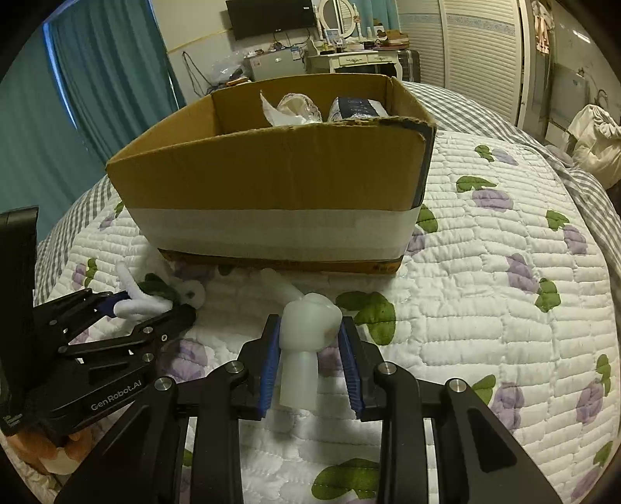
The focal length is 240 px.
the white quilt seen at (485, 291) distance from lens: 13.0 centimetres
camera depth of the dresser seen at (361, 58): 139.7 centimetres
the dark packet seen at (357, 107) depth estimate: 16.2 centimetres
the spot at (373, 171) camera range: 10.1 centimetres
